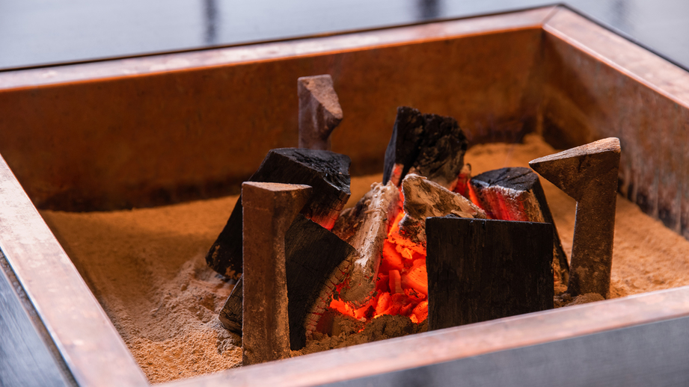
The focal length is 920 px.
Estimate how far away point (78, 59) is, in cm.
78.9
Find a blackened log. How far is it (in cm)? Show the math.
Location: (288, 172)
Endpoints: (206, 261), (345, 155)
Size in the image = sqrt((345 - 206)^2 + (261 - 155)^2) = 175 px
True size ≈ 12.5 cm
Distance = focal length * true size / size in the image = 920 * 12.5 / 175 = 65.7 cm
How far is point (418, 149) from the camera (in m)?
0.739
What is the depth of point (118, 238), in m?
0.765
